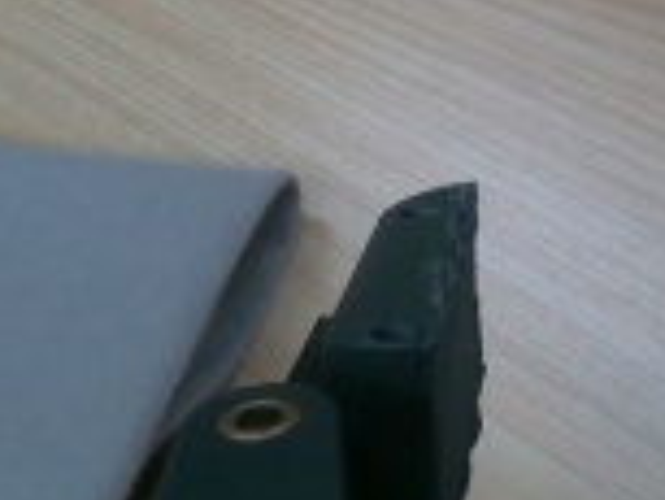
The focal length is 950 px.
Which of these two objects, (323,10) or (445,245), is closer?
(445,245)

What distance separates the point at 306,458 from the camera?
0.227 ft

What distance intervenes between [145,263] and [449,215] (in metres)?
0.079

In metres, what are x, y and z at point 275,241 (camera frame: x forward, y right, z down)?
(0.182, -0.009, -0.002)

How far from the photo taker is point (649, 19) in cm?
17.2

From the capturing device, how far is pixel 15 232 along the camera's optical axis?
0.597 ft

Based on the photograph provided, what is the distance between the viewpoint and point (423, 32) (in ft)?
0.627

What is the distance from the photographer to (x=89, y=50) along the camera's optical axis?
22.3cm

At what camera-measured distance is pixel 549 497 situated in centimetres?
14.5

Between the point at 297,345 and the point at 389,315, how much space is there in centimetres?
9.4

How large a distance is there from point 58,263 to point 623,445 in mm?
98

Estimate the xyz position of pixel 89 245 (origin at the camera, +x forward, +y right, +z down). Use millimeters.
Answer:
(173, -39, -1)

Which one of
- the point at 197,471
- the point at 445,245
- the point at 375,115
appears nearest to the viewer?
the point at 197,471

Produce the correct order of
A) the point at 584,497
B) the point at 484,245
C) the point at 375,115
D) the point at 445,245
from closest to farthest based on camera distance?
the point at 445,245
the point at 584,497
the point at 484,245
the point at 375,115

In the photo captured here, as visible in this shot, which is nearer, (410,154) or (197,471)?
(197,471)

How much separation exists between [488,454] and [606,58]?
7.7 centimetres

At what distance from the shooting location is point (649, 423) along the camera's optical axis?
0.143 meters

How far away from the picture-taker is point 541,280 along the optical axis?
16.0 cm

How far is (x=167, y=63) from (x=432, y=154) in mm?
67

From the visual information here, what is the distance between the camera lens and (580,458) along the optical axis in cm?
14.6

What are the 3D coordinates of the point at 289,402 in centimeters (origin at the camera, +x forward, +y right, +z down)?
(7.6, -0.3, 1.2)

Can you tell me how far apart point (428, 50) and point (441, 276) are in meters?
0.112
